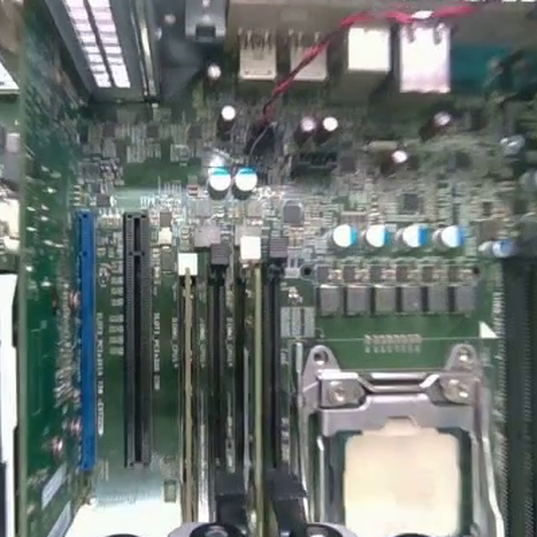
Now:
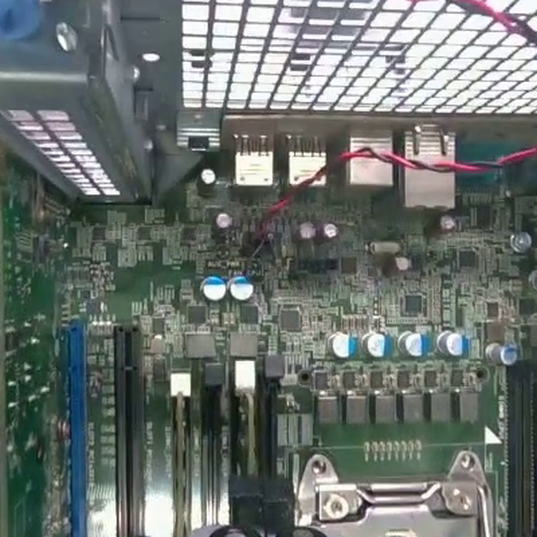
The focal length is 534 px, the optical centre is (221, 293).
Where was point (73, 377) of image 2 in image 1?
[83, 262]
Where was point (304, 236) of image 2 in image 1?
[305, 130]
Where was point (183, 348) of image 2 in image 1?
[189, 240]
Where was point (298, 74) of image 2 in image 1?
out of view
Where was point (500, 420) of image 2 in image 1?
[495, 316]
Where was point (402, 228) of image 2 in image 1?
[399, 131]
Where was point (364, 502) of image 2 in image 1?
[365, 391]
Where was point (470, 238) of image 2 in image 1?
[464, 140]
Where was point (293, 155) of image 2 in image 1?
[294, 51]
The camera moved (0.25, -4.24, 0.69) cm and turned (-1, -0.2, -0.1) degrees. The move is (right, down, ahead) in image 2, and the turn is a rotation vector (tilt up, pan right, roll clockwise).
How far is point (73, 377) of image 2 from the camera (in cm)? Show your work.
Same point in image 1: (83, 262)
Lens distortion: small
Corrected for the turn = (83, 262) rotated by (1, 0.2, 0.1) degrees = (85, 252)
Shift in y = 252 - 377 = -125 px
Pixels from centre = 252 - 293 = -41 px
Depth = (focal length × move down - pixels from centre × move ahead) / shift = (534 × (-4.24) - (-41) × 0.69) / (-125) = (-2264.16 - (-28.29)) / (-125) = -2235.87 / (-125) = 17.9 cm
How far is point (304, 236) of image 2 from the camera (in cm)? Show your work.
Same point in image 1: (305, 130)
Lens distortion: small
Corrected for the turn = (305, 130) rotated by (1, 0.2, 0.1) degrees = (308, 120)
Shift in y = 120 - 236 = -116 px
Pixels from centre = 120 - 293 = -173 px
Depth = (focal length × move down - pixels from centre × move ahead) / shift = (534 × (-4.24) - (-173) × 0.69) / (-116) = (-2264.16 - (-119.37)) / (-116) = -2144.79 / (-116) = 18.5 cm
